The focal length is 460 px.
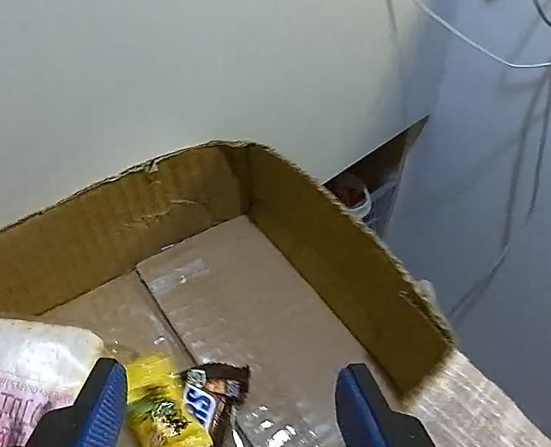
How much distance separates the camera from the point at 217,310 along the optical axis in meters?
0.246

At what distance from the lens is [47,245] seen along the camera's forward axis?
0.224 m

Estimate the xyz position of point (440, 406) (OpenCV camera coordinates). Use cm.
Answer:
(8.6, 9.2, 21.3)

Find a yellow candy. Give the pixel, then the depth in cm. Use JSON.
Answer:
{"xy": [164, 411], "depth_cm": 18.1}

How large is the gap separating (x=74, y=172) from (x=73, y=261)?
0.233 ft

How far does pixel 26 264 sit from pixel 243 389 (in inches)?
5.19

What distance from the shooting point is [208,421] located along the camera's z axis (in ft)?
0.607

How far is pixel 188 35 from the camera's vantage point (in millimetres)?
285

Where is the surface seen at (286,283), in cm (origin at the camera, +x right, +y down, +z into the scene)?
(0.7, 3.4, 26.0)

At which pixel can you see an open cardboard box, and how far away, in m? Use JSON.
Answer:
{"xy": [89, 246], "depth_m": 0.241}

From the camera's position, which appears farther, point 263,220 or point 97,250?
point 263,220

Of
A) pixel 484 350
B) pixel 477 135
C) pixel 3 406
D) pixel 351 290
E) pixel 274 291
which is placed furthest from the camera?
pixel 484 350

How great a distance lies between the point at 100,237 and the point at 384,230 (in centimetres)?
64.2

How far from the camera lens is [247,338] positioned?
235 millimetres

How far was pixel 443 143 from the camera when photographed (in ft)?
2.108

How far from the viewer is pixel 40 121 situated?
241 mm

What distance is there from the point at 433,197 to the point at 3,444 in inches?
26.49

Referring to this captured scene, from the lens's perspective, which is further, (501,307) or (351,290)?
(501,307)

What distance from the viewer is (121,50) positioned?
256mm
